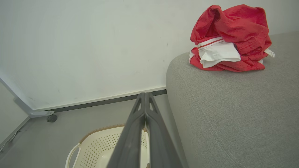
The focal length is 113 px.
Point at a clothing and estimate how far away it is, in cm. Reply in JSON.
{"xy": [230, 37], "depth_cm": 27.4}
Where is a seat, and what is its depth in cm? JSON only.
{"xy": [233, 107], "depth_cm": 23.1}
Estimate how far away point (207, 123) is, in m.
0.245
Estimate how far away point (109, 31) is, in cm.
58.7
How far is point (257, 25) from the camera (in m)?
0.254
